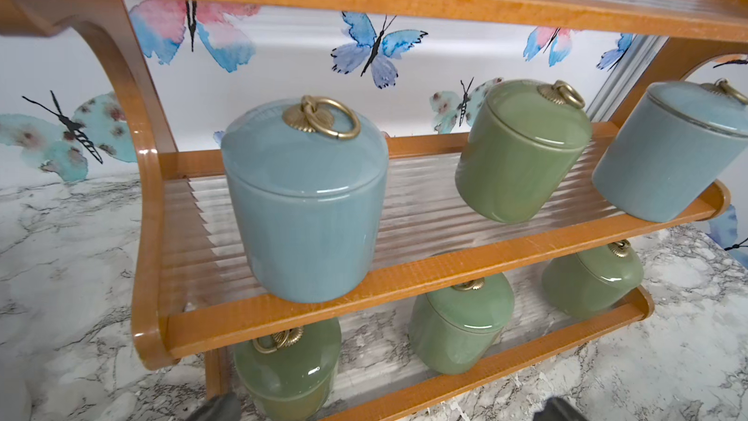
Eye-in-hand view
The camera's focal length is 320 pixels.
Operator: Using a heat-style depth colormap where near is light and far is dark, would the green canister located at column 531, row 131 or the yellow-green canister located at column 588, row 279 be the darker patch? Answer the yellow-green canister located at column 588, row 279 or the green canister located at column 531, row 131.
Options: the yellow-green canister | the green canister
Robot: the yellow-green canister
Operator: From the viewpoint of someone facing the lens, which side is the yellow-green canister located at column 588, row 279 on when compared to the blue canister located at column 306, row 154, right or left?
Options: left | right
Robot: left
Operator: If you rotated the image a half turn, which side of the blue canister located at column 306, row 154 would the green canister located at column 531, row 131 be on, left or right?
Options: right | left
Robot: left
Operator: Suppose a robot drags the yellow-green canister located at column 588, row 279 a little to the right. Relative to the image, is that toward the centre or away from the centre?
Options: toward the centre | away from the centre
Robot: away from the centre
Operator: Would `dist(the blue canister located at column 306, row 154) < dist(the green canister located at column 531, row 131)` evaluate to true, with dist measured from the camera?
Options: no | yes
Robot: yes
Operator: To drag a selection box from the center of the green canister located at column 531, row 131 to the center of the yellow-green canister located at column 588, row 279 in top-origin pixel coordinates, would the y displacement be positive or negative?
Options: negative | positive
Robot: positive
